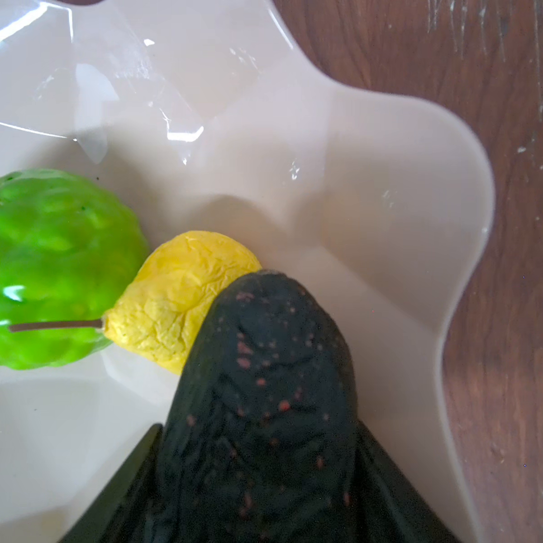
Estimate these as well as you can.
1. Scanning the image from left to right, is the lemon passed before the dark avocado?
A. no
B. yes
B
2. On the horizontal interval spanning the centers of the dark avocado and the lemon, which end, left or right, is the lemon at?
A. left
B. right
A
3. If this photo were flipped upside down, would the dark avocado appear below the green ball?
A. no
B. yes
A
